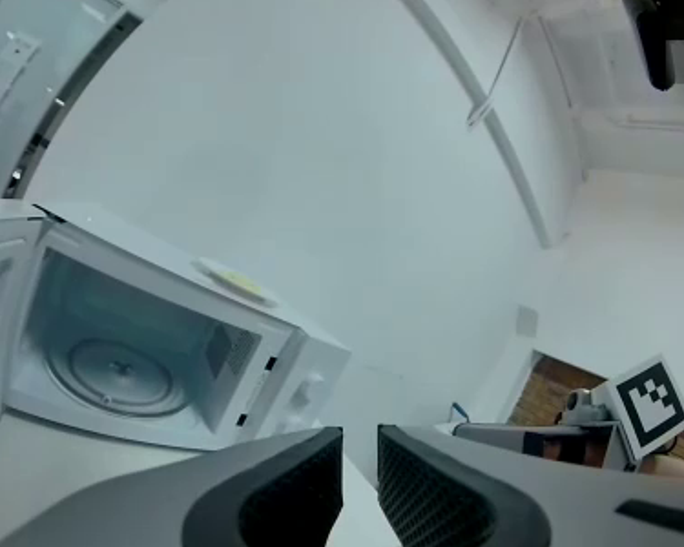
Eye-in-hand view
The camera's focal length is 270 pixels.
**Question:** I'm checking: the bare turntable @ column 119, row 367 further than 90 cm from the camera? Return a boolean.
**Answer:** False

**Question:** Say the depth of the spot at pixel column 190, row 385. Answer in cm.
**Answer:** 45.0 cm.

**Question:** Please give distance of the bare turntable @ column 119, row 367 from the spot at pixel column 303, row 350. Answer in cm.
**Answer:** 31.2 cm.

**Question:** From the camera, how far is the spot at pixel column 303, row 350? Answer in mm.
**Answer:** 382 mm.

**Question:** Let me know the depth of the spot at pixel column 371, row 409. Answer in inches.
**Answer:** 43.6 in.

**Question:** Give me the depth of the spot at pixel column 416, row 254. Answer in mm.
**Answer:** 1046 mm.

